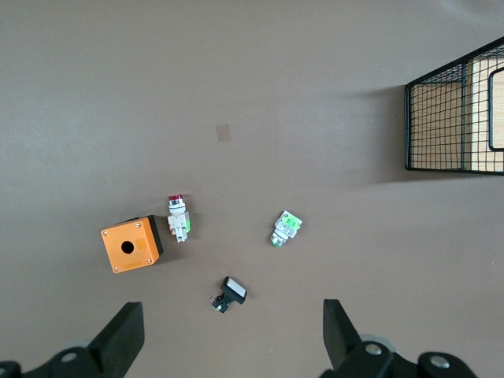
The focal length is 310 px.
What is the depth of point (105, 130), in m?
0.551
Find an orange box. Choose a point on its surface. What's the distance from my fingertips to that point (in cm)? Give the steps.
Where the fingertips would meet: pixel (235, 307), depth ≈ 16.4 cm
Orange box: pixel (134, 242), depth ≈ 51.0 cm
Forward = object depth − fingertip depth = 51.0 − 16.4 = 34.6 cm
Right of the fingertips ≈ -19.1 cm
Down from the fingertips ≈ 2.1 cm
Total distance = √(forward² + right² + down²) = √(34.6² + (-19.1)² + 2.1²) = 39.6 cm
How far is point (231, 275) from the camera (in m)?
0.586
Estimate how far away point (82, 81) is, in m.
0.541
